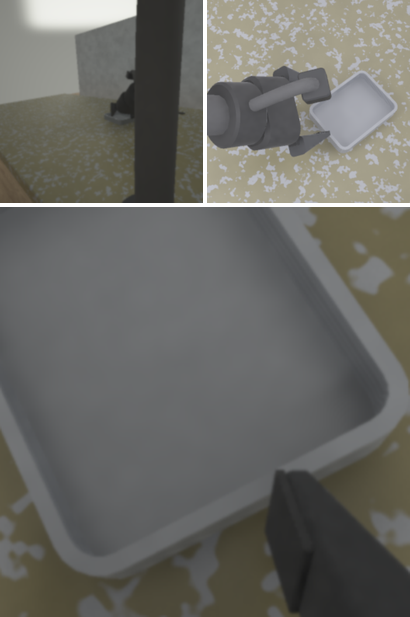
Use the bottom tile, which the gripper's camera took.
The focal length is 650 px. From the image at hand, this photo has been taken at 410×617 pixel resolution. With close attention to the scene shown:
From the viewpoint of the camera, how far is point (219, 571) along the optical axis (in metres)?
0.158

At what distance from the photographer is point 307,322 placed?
17.1cm

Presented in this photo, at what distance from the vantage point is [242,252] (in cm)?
17.8

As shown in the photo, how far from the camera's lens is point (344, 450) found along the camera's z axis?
0.474ft

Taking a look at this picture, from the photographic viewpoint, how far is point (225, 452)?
16.3 centimetres

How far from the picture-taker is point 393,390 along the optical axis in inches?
5.80

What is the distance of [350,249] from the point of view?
17.9 centimetres
